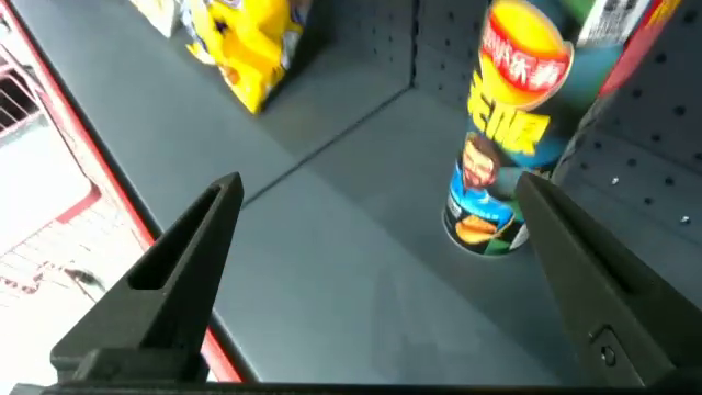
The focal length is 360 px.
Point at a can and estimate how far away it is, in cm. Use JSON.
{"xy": [552, 44], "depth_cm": 13.5}
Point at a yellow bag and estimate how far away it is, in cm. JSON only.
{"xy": [245, 31], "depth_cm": 35.5}
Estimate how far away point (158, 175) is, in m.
0.34
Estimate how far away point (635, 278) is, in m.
0.08
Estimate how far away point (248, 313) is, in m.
0.26
